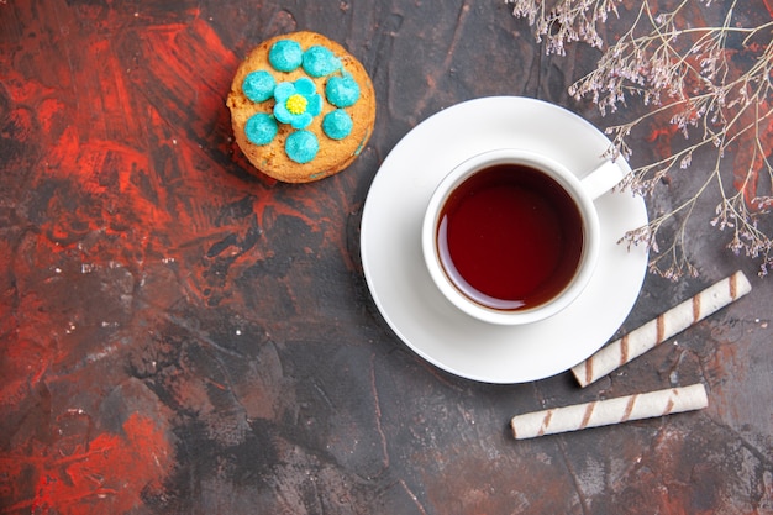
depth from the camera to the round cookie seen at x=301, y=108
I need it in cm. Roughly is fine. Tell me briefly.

I'd estimate 53 cm.

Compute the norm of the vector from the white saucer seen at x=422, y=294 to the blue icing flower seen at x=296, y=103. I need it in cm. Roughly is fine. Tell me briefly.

Roughly 12 cm in a straight line.

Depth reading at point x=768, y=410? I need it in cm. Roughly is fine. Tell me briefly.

I'd say 57 cm.

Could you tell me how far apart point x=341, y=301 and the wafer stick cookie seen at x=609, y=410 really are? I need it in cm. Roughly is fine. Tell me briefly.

Around 16 cm, point to point.

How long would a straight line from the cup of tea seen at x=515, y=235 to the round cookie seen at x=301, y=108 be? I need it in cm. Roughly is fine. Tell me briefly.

That's roughly 13 cm.

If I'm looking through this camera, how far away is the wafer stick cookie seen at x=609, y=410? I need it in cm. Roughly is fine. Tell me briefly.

Depth: 56 cm.

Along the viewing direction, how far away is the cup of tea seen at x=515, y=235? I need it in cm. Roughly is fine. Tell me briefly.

About 51 cm from the camera.

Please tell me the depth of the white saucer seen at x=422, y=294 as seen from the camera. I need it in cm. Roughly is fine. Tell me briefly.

Estimated at 53 cm.

